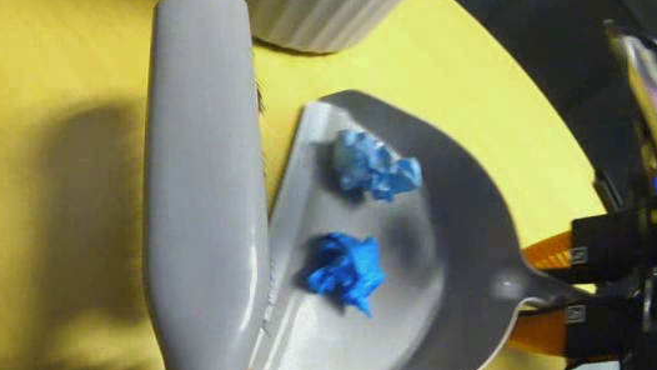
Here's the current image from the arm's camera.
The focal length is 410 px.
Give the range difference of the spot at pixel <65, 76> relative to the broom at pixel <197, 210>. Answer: 0.103 meters, approximately.
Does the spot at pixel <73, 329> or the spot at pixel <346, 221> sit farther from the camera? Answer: The spot at pixel <346, 221>, by depth.
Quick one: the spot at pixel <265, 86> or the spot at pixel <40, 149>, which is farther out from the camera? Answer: The spot at pixel <265, 86> is deeper.
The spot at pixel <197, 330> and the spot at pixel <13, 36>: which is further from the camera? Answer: Probably the spot at pixel <13, 36>.
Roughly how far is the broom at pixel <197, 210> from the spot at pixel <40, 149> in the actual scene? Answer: The distance is about 0.152 meters.
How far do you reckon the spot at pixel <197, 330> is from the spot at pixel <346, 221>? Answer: Approximately 0.178 meters.
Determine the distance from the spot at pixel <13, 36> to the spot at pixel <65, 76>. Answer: Estimated: 0.063 meters.
